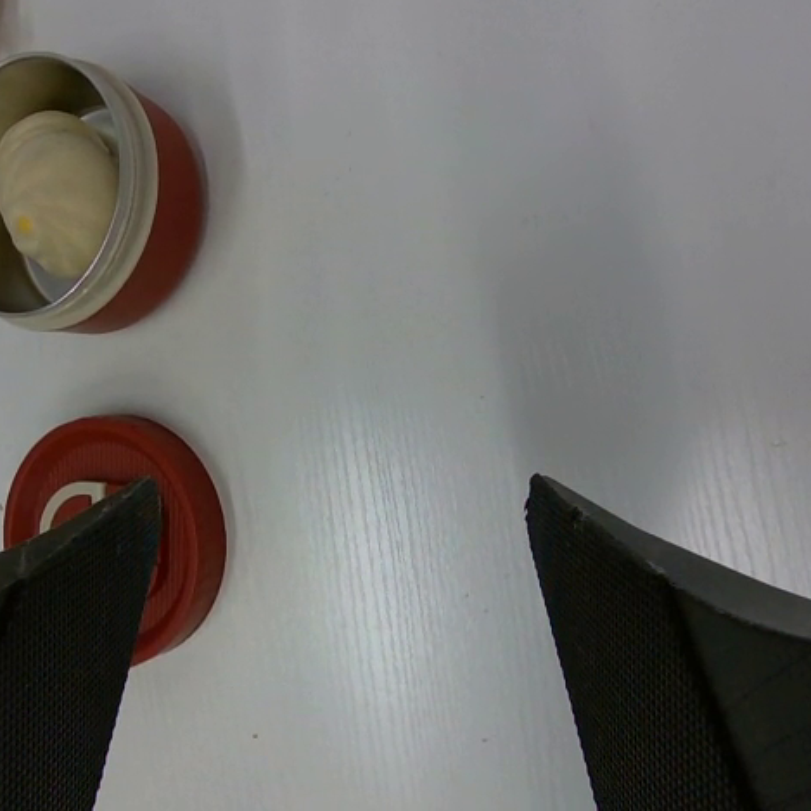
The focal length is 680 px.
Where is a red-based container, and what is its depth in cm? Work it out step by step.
Position in the image: (146, 256)
Edges: (35, 328), (100, 68)
Apparent span = sqrt((100 - 35)^2 + (328 - 68)^2) = 268 px
True span: about 10.7 cm
Depth = focal length * true span / apparent span = 680 * 10.7 / 268 = 27.1 cm
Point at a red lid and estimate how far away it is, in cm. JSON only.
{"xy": [87, 457], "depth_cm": 31.5}
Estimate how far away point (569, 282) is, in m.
0.246
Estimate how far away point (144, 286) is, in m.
0.286
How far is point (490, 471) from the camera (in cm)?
25.7
